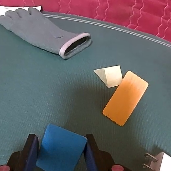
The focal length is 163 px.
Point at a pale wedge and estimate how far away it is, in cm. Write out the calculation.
Location: (110, 75)
Edges: (106, 67), (110, 87)
Span in the image = √((110 − 106)² + (87 − 67)²) = 20 px
Real span ≈ 2.8 cm
Distance = focal length × real span / span in the image = 163 × 2.8 / 20 = 22.8 cm
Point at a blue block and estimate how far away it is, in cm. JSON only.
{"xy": [60, 155], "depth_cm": 11.1}
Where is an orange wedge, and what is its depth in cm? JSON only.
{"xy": [125, 97], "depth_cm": 17.2}
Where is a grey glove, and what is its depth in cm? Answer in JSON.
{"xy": [44, 33], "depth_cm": 26.7}
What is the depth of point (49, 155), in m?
0.114
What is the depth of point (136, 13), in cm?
37.4
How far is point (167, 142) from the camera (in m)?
0.163
